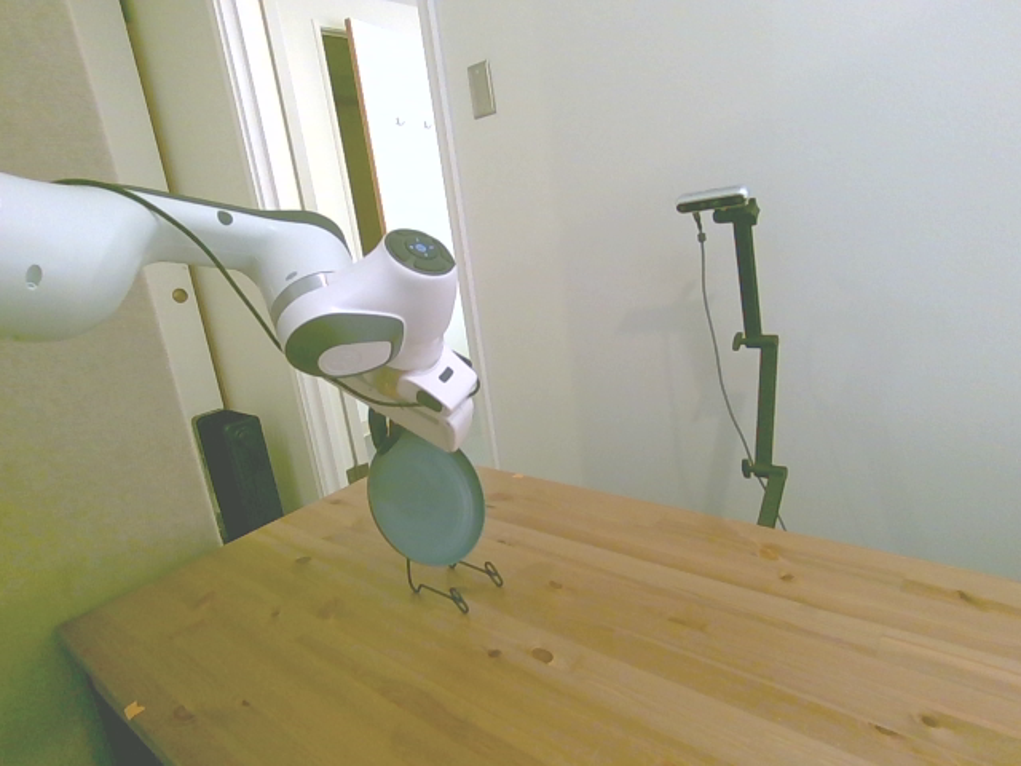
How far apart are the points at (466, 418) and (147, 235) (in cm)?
36.8
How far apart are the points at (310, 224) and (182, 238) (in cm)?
11.9
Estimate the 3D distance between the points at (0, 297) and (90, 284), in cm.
4.8
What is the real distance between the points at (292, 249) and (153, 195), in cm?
12.0
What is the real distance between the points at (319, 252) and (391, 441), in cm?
29.1
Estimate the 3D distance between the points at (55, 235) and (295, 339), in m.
0.195
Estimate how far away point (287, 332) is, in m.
0.562
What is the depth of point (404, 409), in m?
0.740
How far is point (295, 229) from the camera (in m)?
0.610
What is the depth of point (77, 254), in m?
0.409
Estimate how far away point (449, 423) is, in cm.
70.6
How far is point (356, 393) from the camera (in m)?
0.762
